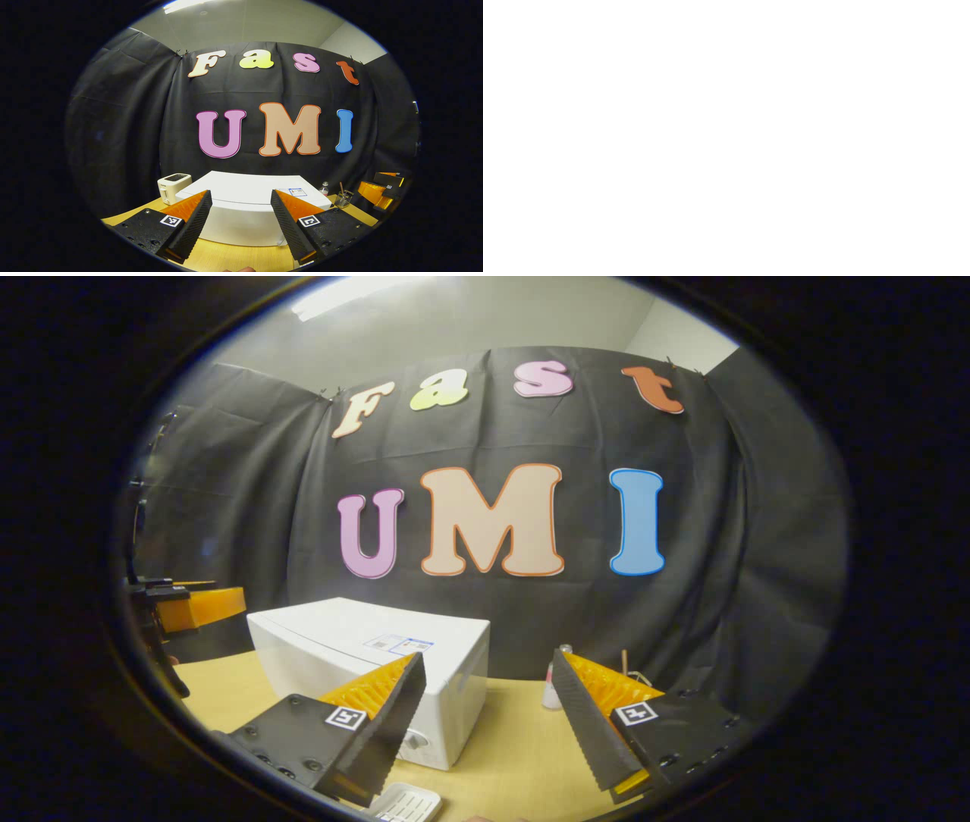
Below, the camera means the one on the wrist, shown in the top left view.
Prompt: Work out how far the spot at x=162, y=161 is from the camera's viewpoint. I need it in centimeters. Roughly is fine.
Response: 68

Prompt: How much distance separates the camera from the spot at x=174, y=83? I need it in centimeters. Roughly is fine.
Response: 74

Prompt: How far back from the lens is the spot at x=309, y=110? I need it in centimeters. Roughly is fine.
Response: 54

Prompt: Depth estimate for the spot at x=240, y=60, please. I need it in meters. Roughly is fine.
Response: 0.67

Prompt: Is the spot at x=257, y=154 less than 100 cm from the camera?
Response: yes

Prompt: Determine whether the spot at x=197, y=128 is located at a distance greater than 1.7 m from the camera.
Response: no

